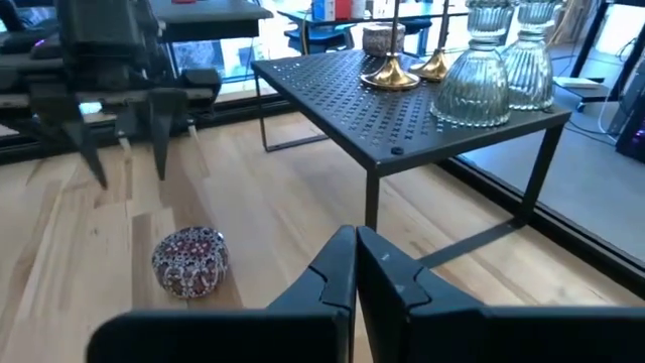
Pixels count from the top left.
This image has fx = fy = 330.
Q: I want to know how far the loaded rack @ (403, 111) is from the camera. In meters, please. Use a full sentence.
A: The depth of the loaded rack @ (403, 111) is 0.303 m.
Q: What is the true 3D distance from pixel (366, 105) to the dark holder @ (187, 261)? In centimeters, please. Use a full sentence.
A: The direct distance between pixel (366, 105) and the dark holder @ (187, 261) works out to 21.4 cm.
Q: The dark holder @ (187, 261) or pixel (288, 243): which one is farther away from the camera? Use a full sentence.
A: Depth comparison of the dark holder @ (187, 261) and pixel (288, 243): the farther is pixel (288, 243).
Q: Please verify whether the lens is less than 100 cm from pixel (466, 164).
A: yep
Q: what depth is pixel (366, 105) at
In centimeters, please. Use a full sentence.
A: From the lens, pixel (366, 105) is about 31.5 cm away.
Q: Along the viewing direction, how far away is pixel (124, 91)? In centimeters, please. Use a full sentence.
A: The z-distance from the camera to pixel (124, 91) is 29.1 cm.
